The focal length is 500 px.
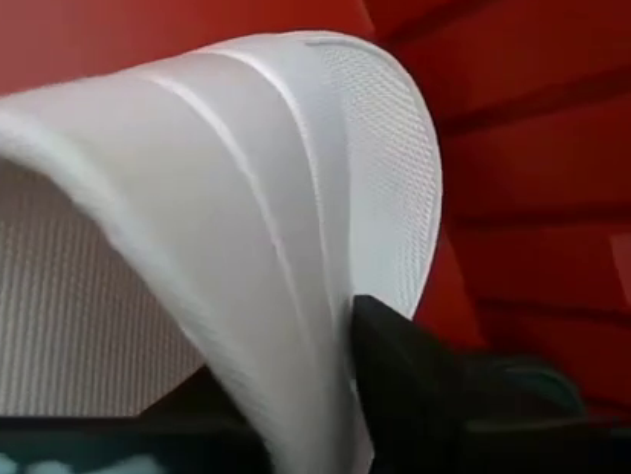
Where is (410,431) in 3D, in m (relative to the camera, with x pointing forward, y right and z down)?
(0.073, 0.013, 0.028)

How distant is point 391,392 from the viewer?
80 millimetres

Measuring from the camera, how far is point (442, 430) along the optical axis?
6.2 cm

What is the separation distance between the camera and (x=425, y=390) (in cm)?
6.7

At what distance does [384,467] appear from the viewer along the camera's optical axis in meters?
0.085

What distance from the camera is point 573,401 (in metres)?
0.158

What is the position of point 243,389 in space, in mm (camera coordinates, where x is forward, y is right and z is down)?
(62, -9, 19)

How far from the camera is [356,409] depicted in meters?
0.108

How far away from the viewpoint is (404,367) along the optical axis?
7.4 cm

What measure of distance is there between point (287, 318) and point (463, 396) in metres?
0.033

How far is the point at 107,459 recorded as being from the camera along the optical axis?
0.110ft

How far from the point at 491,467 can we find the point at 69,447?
0.041 meters

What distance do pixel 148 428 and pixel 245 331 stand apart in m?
0.041

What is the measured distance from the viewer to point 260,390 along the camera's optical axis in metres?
0.063

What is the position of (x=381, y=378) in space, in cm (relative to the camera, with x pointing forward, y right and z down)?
(8.4, 1.1, 2.4)
